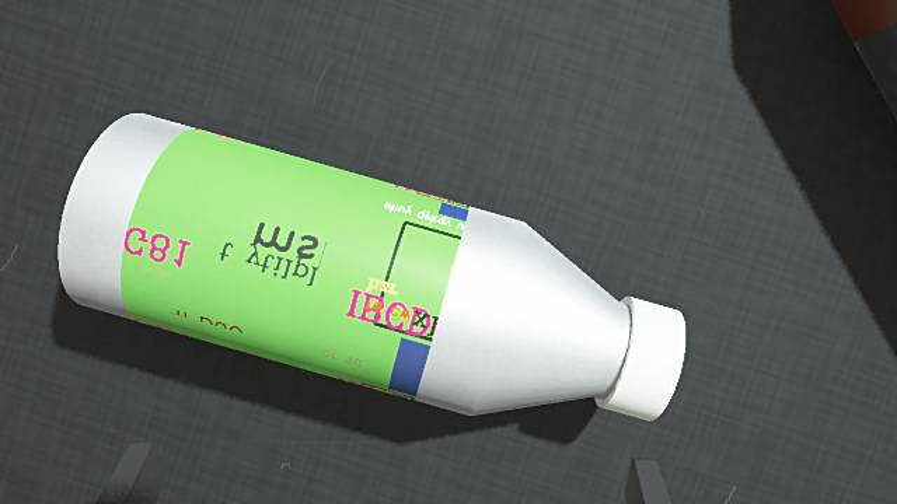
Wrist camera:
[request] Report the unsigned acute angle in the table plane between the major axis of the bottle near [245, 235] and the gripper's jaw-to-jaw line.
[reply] 14 degrees
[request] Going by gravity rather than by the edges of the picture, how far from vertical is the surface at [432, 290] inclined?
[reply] 79 degrees
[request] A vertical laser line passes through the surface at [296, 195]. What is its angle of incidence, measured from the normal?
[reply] 41 degrees
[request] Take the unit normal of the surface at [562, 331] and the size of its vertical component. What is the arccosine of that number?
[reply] 26 degrees
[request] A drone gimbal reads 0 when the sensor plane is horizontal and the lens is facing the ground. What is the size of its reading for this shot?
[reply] 2 degrees
